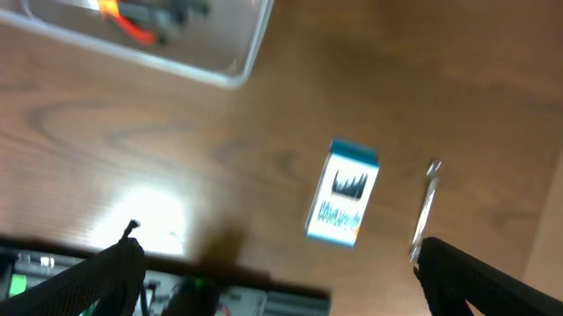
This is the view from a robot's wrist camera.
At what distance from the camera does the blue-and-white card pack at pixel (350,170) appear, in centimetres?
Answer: That's 41 centimetres.
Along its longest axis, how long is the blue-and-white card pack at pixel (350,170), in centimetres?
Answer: 15 centimetres, roughly.
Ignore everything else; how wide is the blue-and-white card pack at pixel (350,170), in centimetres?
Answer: My estimate is 8 centimetres.
